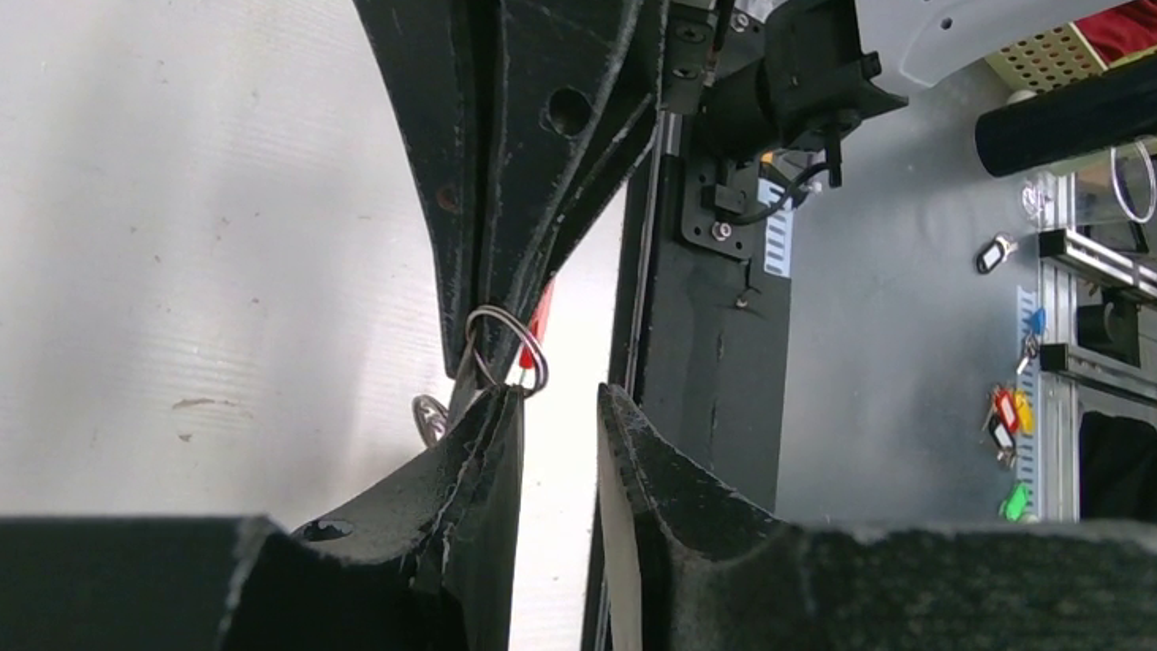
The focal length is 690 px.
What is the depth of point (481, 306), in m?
0.148
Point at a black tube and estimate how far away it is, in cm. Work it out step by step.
Pixel: (1156, 95)
Endpoints: (1098, 78), (1119, 144)
Apparent size = sqrt((1119 - 1098)**2 + (144 - 78)**2) = 69 px
Physical size ~ 6.2 cm
Distance = focal length * physical size / apparent size = 690 * 6.2 / 69 = 62.0 cm
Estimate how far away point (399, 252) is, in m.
0.383
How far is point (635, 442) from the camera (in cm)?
10.6
